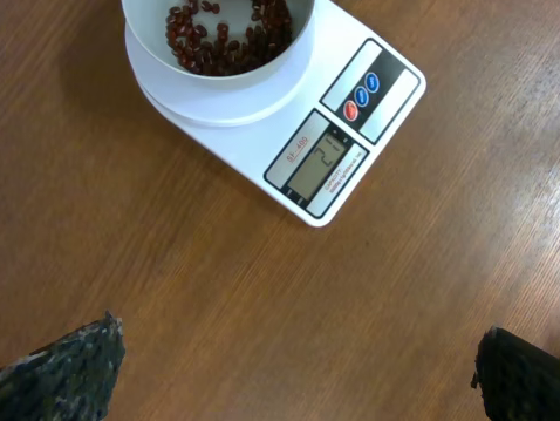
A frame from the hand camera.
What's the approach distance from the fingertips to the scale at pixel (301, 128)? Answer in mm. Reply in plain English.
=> For the fingertips to be even with the scale, the arm must advance 219 mm.
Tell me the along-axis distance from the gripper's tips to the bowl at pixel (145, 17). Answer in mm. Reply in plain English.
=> Projected onto the approach axis, the distance from the fingertips to the bowl comes to 208 mm.
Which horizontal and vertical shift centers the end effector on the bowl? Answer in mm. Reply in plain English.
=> To line the gripper up with the bowl, it should move 105 mm to the left and 77 mm up.
